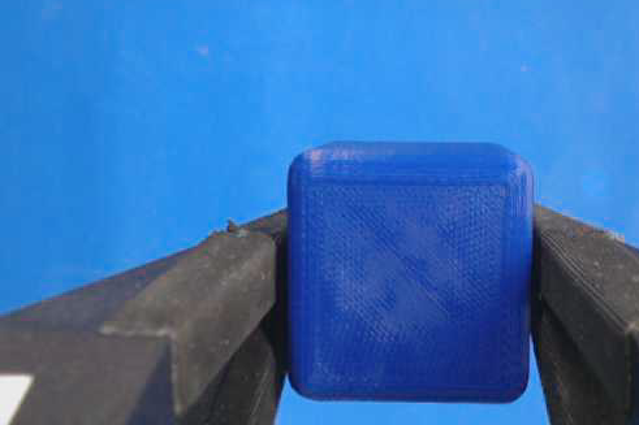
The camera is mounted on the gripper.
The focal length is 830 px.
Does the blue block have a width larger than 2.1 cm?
Yes.

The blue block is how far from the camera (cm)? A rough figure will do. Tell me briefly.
Approximately 13 cm.

